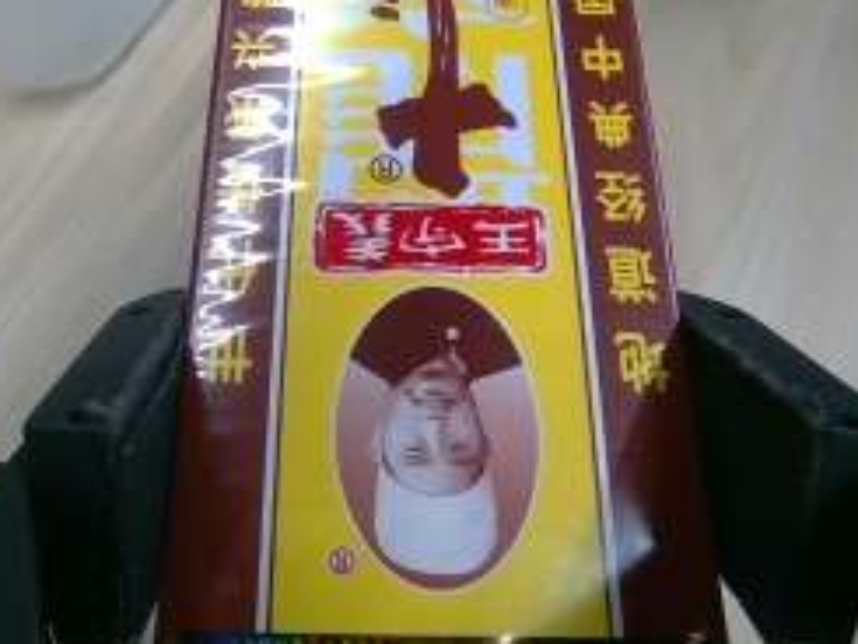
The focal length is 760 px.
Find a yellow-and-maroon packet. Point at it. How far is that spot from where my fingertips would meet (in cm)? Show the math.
Where the fingertips would meet: pixel (422, 345), depth ≈ 11.4 cm
Yellow-and-maroon packet: pixel (432, 278), depth ≈ 8.2 cm
Forward = object depth − fingertip depth = 8.2 − 11.4 = -3.2 cm
Right of the fingertips ≈ -0.2 cm
Down from the fingertips ≈ -0.9 cm
Total distance = √(forward² + right² + down²) = √((-3.2)² + (-0.2)² + (-0.9)²) = 3.3 cm
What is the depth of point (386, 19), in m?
0.095
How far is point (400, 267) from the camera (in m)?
0.082
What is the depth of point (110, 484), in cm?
6.3
